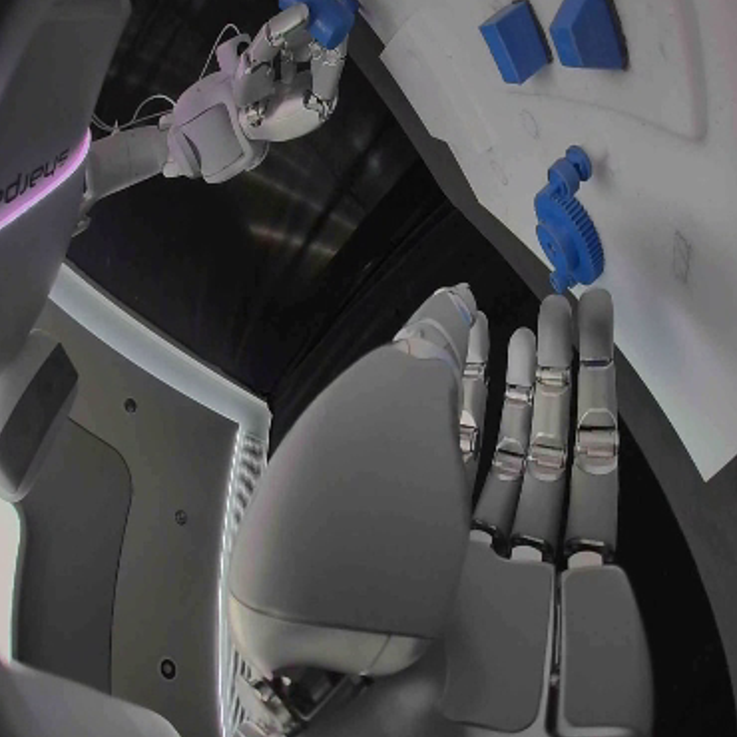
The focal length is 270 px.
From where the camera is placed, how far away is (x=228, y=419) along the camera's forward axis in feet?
4.552

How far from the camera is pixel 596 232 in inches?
4.24

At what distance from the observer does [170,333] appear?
1226mm

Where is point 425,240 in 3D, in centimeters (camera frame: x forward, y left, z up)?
(101.9, -21.9, 41.5)

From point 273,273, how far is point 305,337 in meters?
0.357

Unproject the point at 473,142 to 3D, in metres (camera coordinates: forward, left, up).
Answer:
(0.186, -0.083, 0.155)

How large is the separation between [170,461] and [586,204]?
57.84 inches

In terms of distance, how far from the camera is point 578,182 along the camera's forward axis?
0.248 ft

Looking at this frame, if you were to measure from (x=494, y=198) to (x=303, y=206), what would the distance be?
900mm

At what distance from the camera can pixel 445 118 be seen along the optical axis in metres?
0.203

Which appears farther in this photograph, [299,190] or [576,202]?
[299,190]

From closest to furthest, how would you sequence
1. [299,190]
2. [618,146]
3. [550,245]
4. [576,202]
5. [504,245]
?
[618,146], [576,202], [550,245], [504,245], [299,190]

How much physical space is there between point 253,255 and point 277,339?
1.369 ft

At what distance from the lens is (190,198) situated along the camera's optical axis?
2.801 feet

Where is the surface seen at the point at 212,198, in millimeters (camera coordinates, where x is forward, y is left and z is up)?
(881, 613, 520)

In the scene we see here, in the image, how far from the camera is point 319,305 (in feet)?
4.300

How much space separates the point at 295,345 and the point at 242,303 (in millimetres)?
349

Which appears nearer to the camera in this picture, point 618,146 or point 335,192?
point 618,146

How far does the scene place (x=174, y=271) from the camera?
1.029 metres

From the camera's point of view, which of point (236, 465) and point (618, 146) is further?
point (236, 465)

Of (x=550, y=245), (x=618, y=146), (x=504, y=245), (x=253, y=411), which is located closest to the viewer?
(x=618, y=146)

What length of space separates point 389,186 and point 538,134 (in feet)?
3.250

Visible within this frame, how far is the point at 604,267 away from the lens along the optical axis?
0.118 meters
